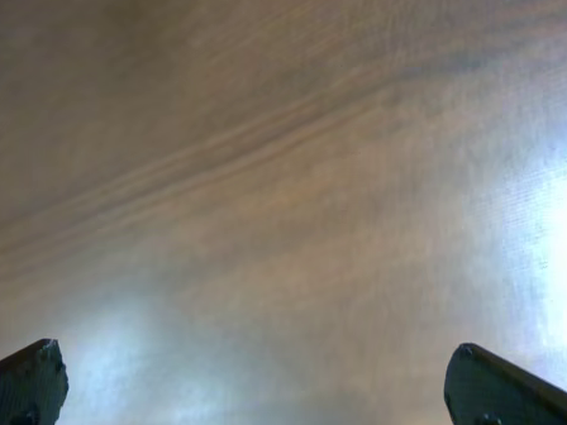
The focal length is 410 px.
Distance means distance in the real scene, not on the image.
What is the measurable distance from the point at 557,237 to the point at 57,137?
331mm

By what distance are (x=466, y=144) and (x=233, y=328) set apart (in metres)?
0.204

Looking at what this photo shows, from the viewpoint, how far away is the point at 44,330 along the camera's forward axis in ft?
1.161

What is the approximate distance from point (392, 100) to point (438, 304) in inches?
5.29

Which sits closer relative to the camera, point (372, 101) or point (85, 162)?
point (372, 101)

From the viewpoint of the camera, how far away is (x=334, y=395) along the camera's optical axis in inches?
12.41

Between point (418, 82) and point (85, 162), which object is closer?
point (418, 82)

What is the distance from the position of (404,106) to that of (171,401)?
0.302 m

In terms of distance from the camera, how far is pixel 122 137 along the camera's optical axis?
0.276 metres

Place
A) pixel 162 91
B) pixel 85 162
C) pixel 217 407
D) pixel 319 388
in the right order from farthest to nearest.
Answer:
pixel 217 407 → pixel 319 388 → pixel 85 162 → pixel 162 91

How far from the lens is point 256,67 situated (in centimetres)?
24.5

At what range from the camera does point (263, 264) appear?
28.9cm

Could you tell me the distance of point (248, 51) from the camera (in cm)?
24.3

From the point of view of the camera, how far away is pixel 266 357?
31.5 centimetres

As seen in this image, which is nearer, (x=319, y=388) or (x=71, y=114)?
(x=71, y=114)

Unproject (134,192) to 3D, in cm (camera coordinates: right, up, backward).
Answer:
(-10.7, 1.4, -28.9)

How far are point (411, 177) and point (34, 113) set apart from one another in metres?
0.263

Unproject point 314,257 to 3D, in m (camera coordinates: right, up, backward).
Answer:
(0.020, -0.030, -0.280)

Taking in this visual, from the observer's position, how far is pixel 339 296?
28.6 centimetres

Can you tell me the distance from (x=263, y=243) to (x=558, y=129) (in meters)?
0.182

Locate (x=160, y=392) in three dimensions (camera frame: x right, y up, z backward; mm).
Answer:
(-108, -158, -351)

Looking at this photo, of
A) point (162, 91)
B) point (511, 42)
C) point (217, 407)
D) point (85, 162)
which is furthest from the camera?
point (217, 407)

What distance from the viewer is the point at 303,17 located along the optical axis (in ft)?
0.759
